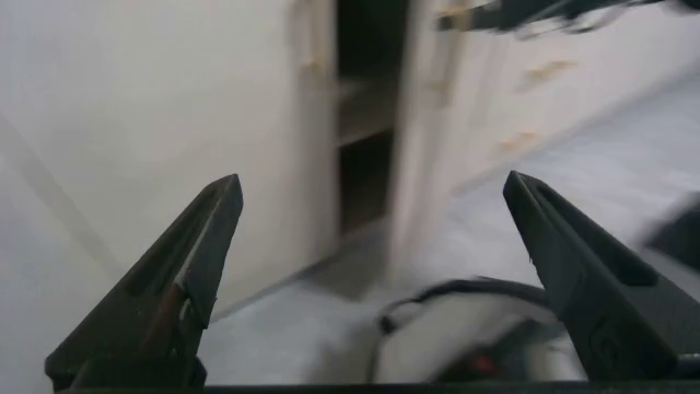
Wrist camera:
Question: Seen from the camera, which is farther off, point (128, 182) or point (464, 208)? Use a full sentence.
Answer: Given point (128, 182) and point (464, 208), the farther one from the lens is point (464, 208).

Question: Range to point (616, 170)? Tell me briefly.
Answer: Point (616, 170) sits 116.7 centimetres from the camera.

Question: What is the distance between the camera and point (501, 46)? Use a full sentence.
Answer: The estimated depth of point (501, 46) from the camera is 69.6 centimetres.

Question: how far away is point (329, 284) from the camera in this shot
Use a full sentence.
Answer: The estimated depth of point (329, 284) from the camera is 85.1 centimetres.

Question: From the camera's point of view, which is nearer: point (432, 377) or point (20, 23)? Use a full sentence.
Answer: In this photo, of point (432, 377) and point (20, 23), the one closer to the camera is point (20, 23).

Question: Checking: how far is point (432, 377) from point (464, 208)? Use a full sentence.
Answer: The vector from point (432, 377) to point (464, 208) has a length of 62.6 centimetres.

Question: How much distance lies between point (329, 284) and point (501, 46), point to point? Tell me briefly.
Answer: distance from point (329, 284) to point (501, 46) is roughly 62.8 centimetres

Question: How far is point (128, 182) away from point (20, 23)? Tell me briefly.
Answer: The Euclidean distance from point (128, 182) to point (20, 23) measures 18.8 centimetres.

